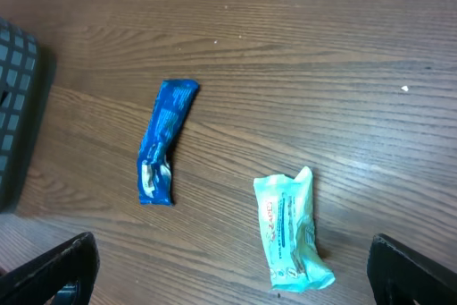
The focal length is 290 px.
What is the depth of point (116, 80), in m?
0.484
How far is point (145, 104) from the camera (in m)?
0.451
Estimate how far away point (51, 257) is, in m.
0.074
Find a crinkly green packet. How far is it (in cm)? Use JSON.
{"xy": [300, 273], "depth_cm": 27.8}
